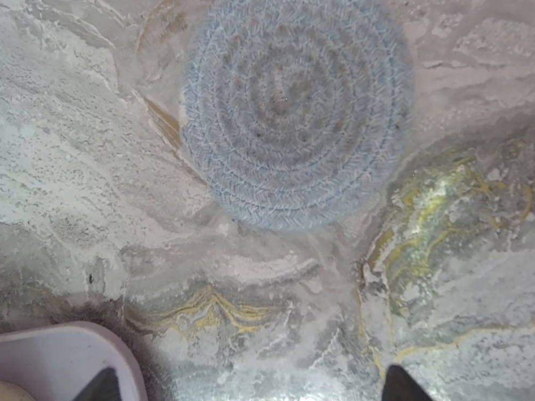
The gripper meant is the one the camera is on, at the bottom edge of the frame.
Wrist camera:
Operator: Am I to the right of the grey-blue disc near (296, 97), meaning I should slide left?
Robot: Nope
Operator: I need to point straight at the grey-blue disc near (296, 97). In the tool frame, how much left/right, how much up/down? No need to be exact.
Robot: 2 cm right and 5 cm up
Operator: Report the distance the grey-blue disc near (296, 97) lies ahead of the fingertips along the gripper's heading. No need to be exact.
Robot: 10 cm
